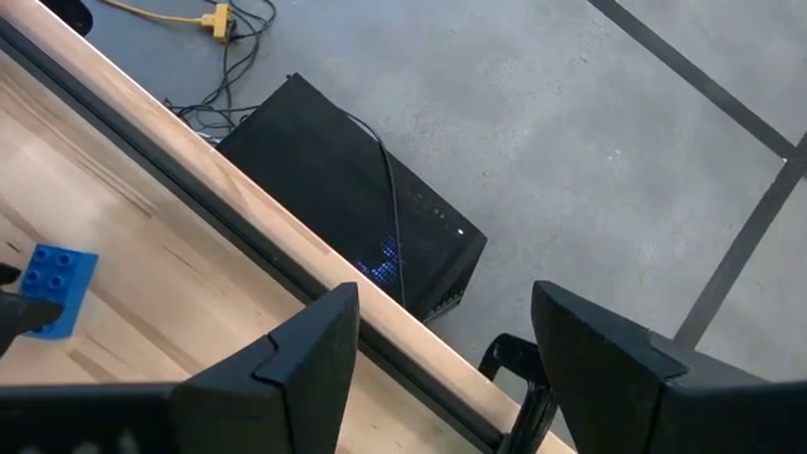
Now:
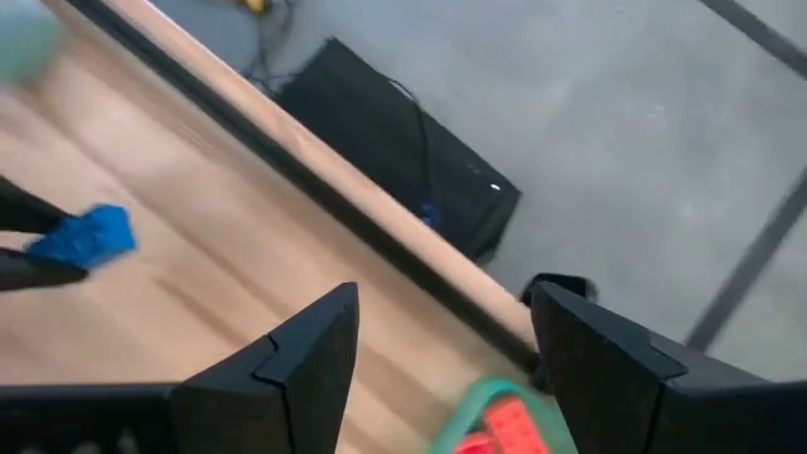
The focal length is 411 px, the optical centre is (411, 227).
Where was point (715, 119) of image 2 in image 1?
[670, 162]
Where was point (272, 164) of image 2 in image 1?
[211, 219]
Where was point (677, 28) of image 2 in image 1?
[633, 75]
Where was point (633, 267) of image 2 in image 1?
hidden
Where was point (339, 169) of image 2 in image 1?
[286, 226]
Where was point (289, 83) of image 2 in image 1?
[248, 118]
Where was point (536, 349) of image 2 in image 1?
[501, 427]
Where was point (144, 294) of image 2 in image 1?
[49, 368]
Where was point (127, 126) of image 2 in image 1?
[44, 173]
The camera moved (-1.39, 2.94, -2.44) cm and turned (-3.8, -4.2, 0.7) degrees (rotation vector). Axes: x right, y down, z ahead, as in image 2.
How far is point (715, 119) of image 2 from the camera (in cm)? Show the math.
Same point in image 1: (670, 162)
Lens distortion: small
Without the rotation = (670, 162) rotated by (3.8, 4.2, -0.7) degrees = (717, 126)
Shift in y = 126 - 119 = 7 px, too small to triangulate
Depth ≈ 128.3 cm
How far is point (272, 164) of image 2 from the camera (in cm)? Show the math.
Same point in image 1: (211, 219)
Lens distortion: small
Without the rotation = (211, 219) rotated by (3.8, 4.2, -0.7) degrees = (246, 195)
Shift in y = 195 - 164 = 31 px
Pixels from centre = 195 - 227 = -32 px
Depth = (focal length · move down - pixels from centre · move ahead) / shift = (411 · 2.94 - (-32) · (-2.44)) / 31 = (1208.34 - 78.08) / 31 = 1130.26 / 31 = 36.5 cm
